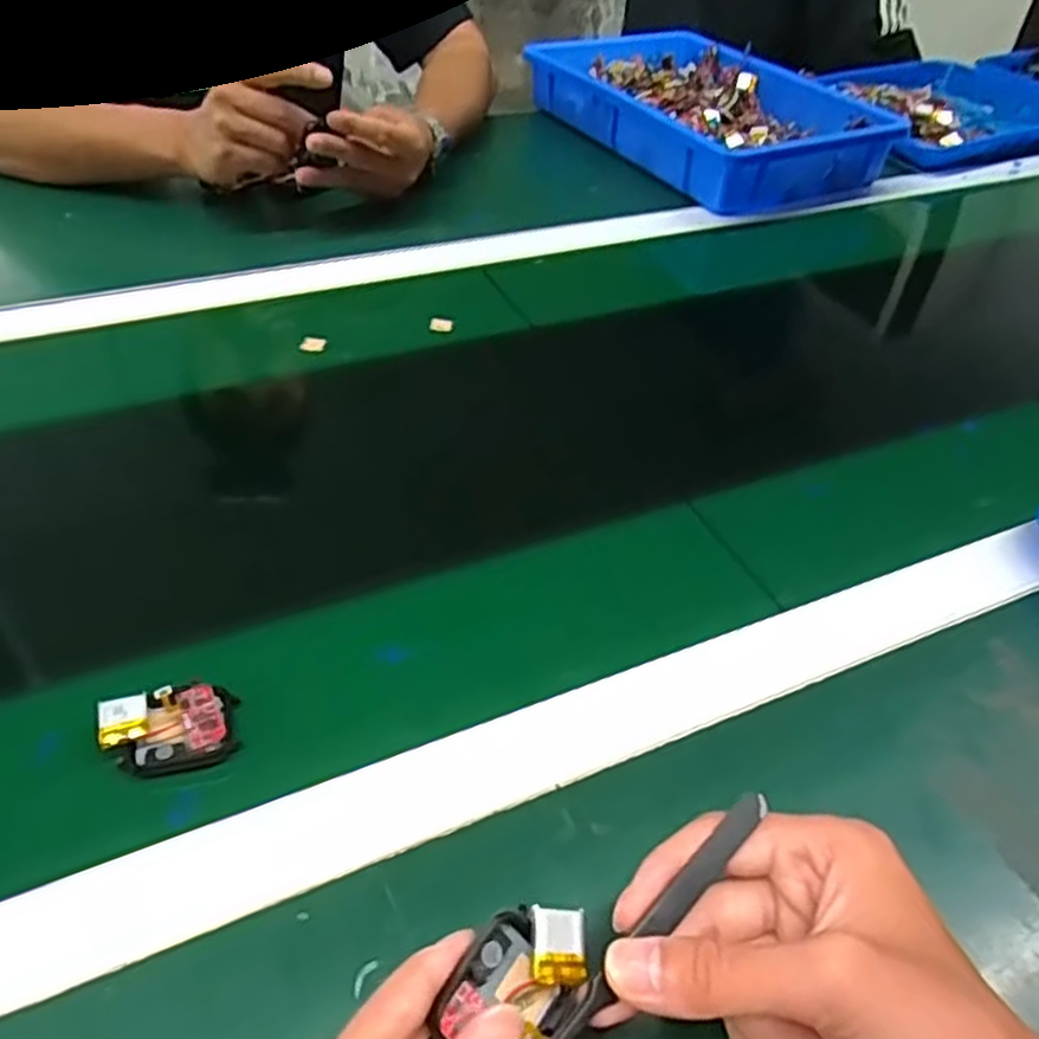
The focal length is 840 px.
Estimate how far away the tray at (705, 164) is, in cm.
92.9
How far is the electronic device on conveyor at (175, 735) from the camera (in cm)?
36.4
